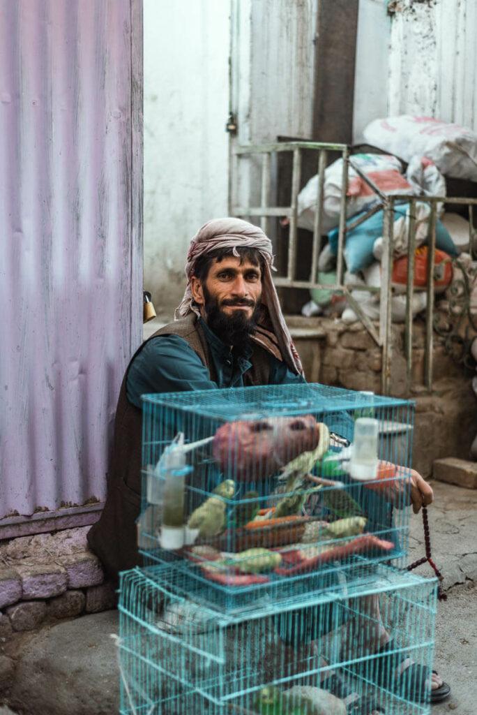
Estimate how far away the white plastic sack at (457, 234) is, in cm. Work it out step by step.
Endpoints: (446, 212), (467, 251)
Actual size ≈ 36.0 cm
Size in the image = √((467 - 446)² + (251 - 212)²) = 44 px
Focal length ≈ 850 px
Distance from the camera = focal length × actual size / size in the image = 850 × 36.0 / 44 = 695.5 cm
